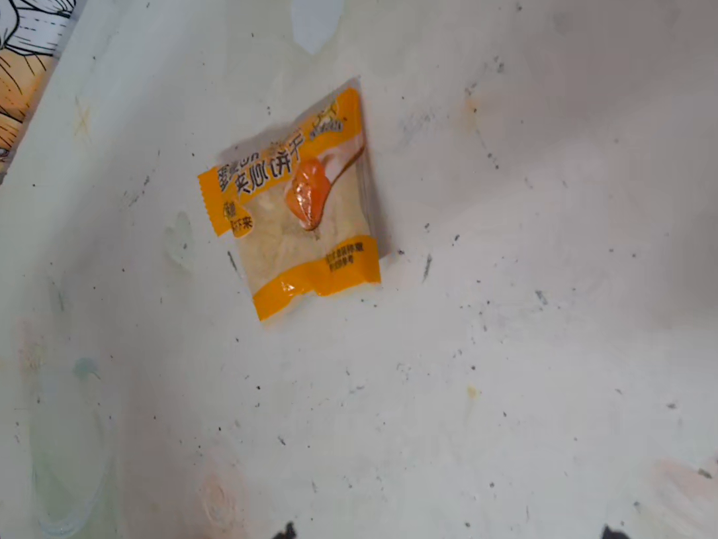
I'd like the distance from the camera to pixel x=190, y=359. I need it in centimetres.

Roughly 30.8 centimetres from the viewpoint.

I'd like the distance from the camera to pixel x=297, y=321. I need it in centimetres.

About 23.8 centimetres from the camera.

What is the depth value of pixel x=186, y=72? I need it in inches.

That's 11.2 inches.

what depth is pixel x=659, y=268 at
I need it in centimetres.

12.3 centimetres from the camera.

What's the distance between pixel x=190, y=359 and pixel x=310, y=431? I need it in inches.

About 4.3 inches, straight-line.

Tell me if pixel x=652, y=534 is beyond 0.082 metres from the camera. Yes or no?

yes

